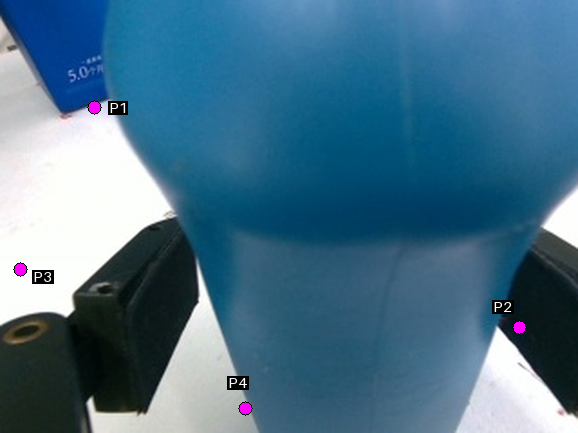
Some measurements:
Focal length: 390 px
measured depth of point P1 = 37.1 centimetres
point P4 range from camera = 16.6 centimetres
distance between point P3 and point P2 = 25.5 centimetres
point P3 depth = 23.3 centimetres
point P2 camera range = 8.4 centimetres
